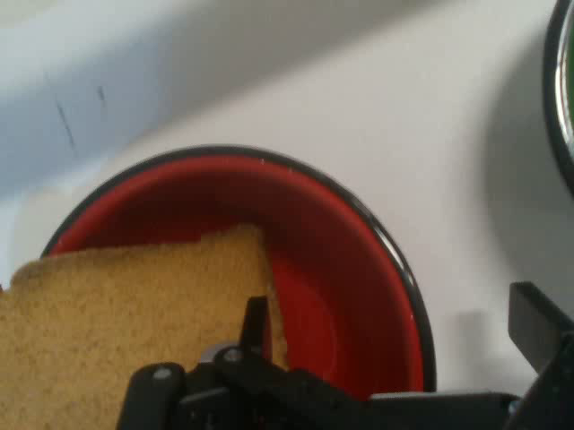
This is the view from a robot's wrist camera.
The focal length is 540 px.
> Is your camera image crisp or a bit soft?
It's a bit soft, with fine details slightly blurred.
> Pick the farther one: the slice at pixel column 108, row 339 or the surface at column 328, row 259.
surface at column 328, row 259
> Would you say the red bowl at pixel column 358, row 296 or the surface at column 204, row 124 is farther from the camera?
surface at column 204, row 124
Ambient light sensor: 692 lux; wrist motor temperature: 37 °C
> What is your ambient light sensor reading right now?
My ambient light sensor reads 692 lux.
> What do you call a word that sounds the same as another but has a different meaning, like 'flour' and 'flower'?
It's called a homophone.
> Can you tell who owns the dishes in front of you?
No, I can't tell who owns them from what I see.
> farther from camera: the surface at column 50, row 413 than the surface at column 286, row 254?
no
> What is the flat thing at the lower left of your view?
It's a flat, golden-brown piece that looks like a slice of bread or toast.
